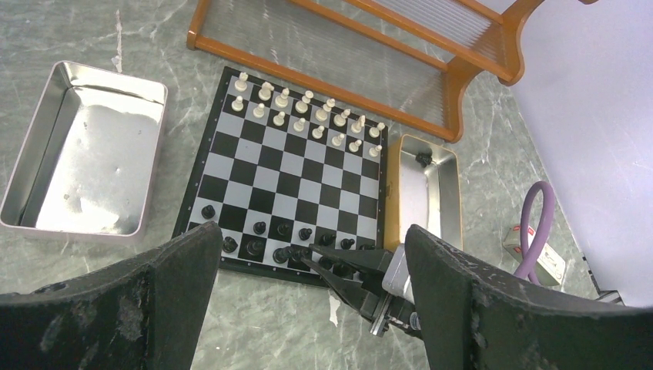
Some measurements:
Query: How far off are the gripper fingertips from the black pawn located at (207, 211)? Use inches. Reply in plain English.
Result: The separation between the fingertips and the black pawn located at (207, 211) measures 11.0 inches.
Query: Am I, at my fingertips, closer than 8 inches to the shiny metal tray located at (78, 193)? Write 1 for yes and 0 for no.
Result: 0
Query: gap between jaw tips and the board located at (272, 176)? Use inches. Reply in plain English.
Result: The board lies roughly 12.4 inches from the fingertips.
